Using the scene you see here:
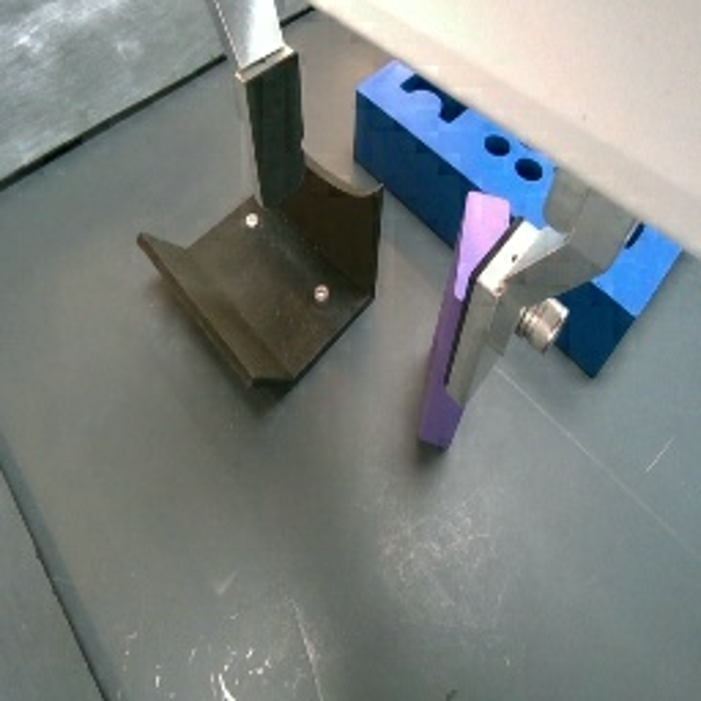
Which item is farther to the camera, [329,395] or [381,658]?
[329,395]

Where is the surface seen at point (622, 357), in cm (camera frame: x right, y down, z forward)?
(18.8, 0.3, 28.4)

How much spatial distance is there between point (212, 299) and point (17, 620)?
155mm

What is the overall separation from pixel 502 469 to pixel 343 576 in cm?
10.3

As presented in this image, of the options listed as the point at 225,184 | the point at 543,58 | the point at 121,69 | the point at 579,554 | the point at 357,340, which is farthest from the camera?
the point at 121,69

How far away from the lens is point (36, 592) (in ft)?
0.674

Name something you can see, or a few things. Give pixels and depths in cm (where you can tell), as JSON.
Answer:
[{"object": "blue board", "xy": [439, 151], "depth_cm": 29.5}, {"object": "purple block", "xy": [453, 329]}, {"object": "holder", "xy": [269, 280], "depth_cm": 30.0}]

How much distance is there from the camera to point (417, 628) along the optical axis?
0.213 m

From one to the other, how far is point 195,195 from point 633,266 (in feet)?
1.029

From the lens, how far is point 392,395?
0.885 feet

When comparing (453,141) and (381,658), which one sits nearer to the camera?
(381,658)

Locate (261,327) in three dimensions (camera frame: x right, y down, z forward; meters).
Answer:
(-0.054, -0.012, 0.284)

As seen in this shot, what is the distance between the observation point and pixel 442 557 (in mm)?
228

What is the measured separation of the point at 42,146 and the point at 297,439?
0.992 ft

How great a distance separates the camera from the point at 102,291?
30.4 cm

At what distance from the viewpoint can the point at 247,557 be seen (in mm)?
227

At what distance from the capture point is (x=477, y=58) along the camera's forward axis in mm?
72

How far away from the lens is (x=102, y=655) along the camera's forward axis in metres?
0.207
